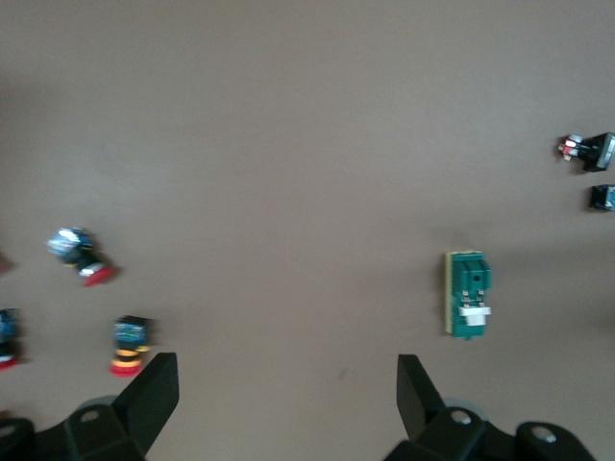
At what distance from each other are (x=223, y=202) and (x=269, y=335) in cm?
20.1

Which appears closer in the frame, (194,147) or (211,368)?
(194,147)

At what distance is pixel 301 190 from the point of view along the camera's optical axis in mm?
517

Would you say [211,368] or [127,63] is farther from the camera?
[211,368]

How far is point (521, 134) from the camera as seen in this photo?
53.2cm

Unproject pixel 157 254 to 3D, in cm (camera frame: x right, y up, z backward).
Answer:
(-21.1, -2.7, -51.2)

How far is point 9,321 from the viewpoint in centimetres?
50.1

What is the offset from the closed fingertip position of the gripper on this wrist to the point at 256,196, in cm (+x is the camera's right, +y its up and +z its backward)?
(-6.4, 11.5, -34.9)

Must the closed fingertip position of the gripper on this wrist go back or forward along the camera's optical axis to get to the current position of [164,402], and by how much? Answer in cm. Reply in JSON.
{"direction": "back", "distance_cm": 2.5}

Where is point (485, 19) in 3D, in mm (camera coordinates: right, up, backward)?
(242, 297, -509)

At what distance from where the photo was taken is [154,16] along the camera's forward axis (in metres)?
0.476

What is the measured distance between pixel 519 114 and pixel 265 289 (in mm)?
440

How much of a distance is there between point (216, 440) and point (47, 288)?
0.323 metres

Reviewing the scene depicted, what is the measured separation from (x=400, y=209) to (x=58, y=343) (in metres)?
0.517

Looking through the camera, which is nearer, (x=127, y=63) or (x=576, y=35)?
(x=127, y=63)

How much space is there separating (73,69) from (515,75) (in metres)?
0.597

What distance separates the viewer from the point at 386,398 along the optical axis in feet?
1.842

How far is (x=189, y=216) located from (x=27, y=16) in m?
0.316

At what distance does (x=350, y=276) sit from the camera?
536 millimetres

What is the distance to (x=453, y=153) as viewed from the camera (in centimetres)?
52.7

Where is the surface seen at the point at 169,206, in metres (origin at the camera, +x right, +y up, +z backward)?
(-0.192, 0.039, -0.506)

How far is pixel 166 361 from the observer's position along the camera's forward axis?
141 millimetres

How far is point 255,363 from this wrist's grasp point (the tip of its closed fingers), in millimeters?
402

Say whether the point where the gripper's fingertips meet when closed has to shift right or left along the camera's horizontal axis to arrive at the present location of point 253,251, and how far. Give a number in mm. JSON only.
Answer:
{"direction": "left", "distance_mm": 70}

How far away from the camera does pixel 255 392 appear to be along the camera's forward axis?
1.788 ft
